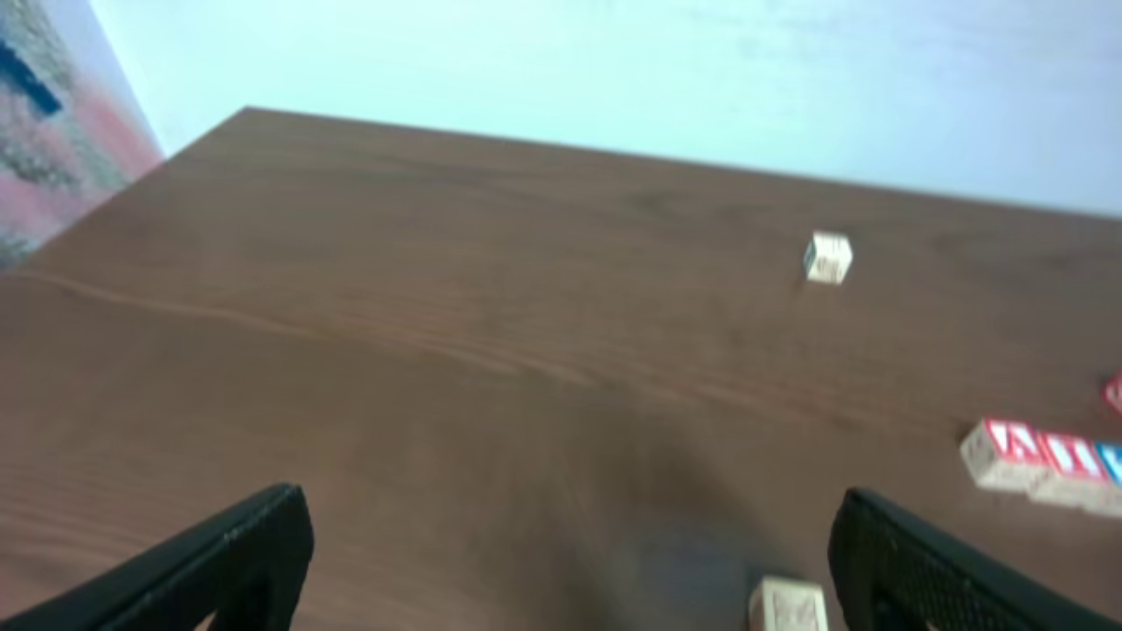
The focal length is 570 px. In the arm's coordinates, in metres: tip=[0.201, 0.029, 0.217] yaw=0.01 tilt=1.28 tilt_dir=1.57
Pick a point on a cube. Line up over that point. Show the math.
Cube: pixel (784, 603)
Where the gripper would land: below the picture
Error right in the picture ~ 0.116 m
Error up in the picture ~ 0.060 m
Picture right, in the arm's axes = (cos(yaw), sin(yaw)) = (cos(0.01), sin(0.01)) = (1.000, 0.010)
Picture up, in the arm's axes = (-sin(yaw), cos(yaw)) = (-0.010, 1.000)
Move = error right * picture right + error up * picture up = 0.116 * (1.000, 0.010) + 0.060 * (-0.010, 1.000) = (0.115, 0.061) m
Target = tip + move = (0.201, 0.029) + (0.115, 0.061) = (0.316, 0.090) m
Length of the move = sqrt(0.115**2 + 0.061**2) = 0.130 m
Lined up before the move (within 0.02 m)? 0.130 >= 0.02, so no
